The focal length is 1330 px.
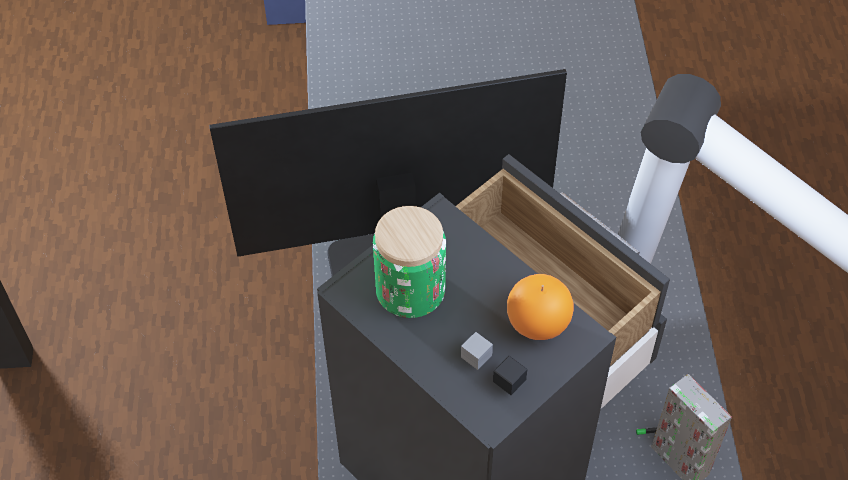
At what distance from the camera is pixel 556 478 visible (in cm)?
181.5

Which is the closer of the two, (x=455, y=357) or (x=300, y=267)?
(x=455, y=357)

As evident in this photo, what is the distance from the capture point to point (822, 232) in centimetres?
169.3

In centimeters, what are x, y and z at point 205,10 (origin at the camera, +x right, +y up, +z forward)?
(-61.1, 64.1, 371.1)

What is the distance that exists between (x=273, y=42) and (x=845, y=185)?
1.557 m

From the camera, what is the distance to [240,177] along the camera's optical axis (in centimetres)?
194.3

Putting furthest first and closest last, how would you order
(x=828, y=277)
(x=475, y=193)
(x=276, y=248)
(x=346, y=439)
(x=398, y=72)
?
(x=828, y=277) > (x=398, y=72) > (x=276, y=248) > (x=346, y=439) > (x=475, y=193)

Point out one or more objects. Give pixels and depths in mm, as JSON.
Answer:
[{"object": "box", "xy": [690, 430], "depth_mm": 1914}, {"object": "jar", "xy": [409, 261], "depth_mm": 1523}]

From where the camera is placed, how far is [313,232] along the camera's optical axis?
2090 millimetres

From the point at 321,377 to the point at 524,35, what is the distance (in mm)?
829

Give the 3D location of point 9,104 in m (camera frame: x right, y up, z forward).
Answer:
(-1.098, 0.359, 3.518)

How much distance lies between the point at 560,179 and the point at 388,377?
0.822 m

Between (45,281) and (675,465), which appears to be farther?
(45,281)

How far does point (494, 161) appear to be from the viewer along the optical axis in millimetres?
2034

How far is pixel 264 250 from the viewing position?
2.103 meters

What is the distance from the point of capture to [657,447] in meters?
2.037

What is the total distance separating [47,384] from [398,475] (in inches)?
56.73

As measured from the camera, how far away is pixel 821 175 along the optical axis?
3.365m
